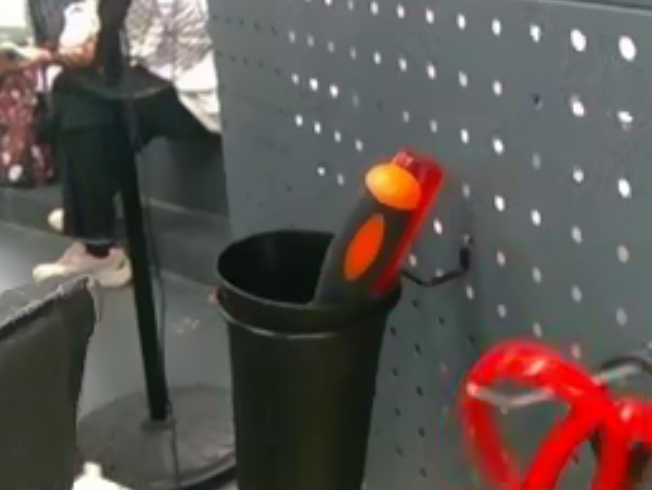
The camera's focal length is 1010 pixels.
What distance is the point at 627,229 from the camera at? 36.4 cm.
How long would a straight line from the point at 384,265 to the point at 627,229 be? 10.1 cm.
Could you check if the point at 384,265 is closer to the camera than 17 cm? No.
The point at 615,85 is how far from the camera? 35.5 cm.
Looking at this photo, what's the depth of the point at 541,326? 42.1 cm.
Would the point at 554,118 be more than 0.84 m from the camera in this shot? No.
